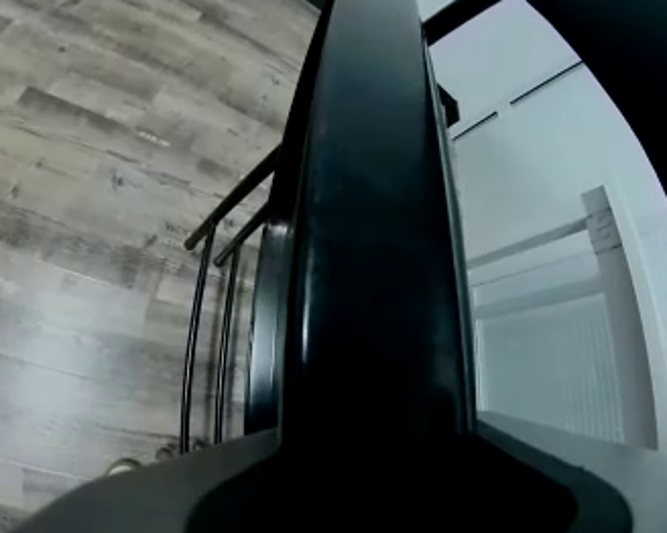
**Estimate the camera's range to pixel (527, 283).**
~102.8cm

**How far apart, point to point, are pixel (118, 283) and pixel (153, 102)?**
~50.7cm

**I want to know how far pixel (143, 381) is from the camera.**
~60.8cm

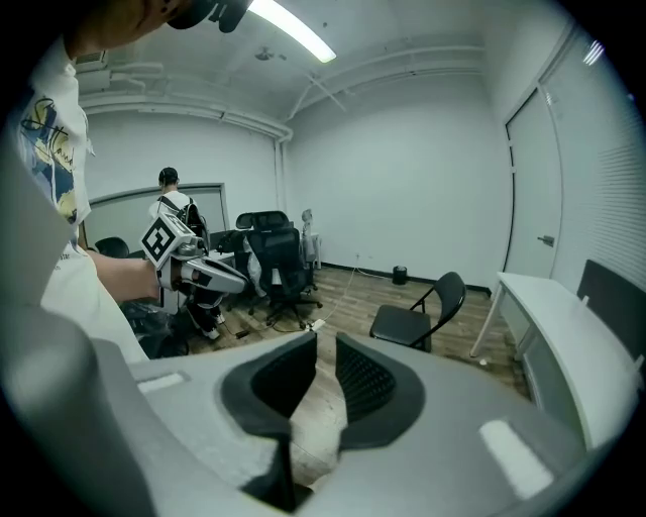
**Estimate the camera's range to pixel (344, 116).**
~208.9cm

**How far apart, point to point, are pixel (336, 270) and pixel (451, 352)?**
~230.3cm

**I want to know how far pixel (280, 130) is from the camera.**
~235.5cm

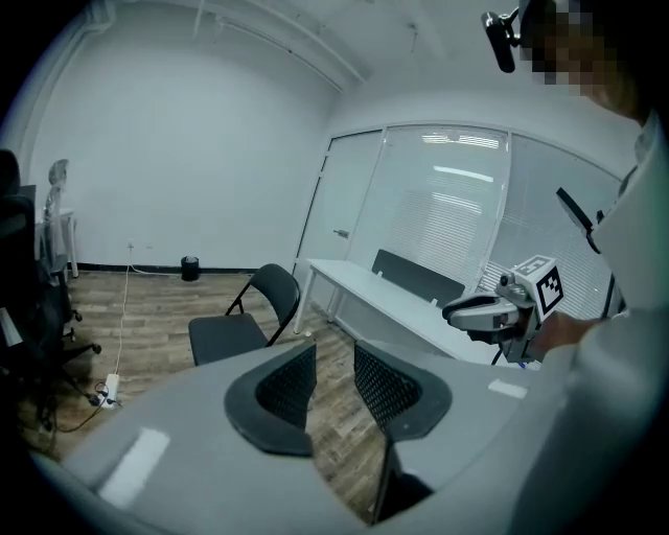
**Estimate the camera's range to pixel (218, 359).**
~56.0cm

**How far apart, point to point, are pixel (356, 309) and pixel (323, 169)?**
~202.6cm

**I want to know how far the chair located at (226, 335) is from the camera.**
~70.7cm

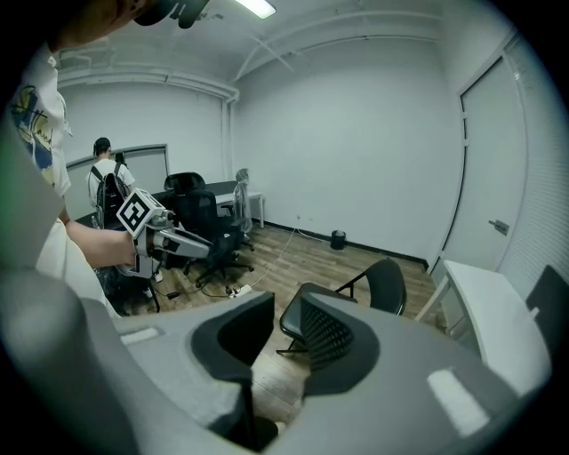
**Estimate the camera's range to pixel (346, 137).**
~156.3cm

**How far apart, point to point, are the chair located at (377, 283) and pixel (313, 181)?**
~183.9cm

**I want to know how far pixel (292, 120) is from the camera.**
~185.9cm

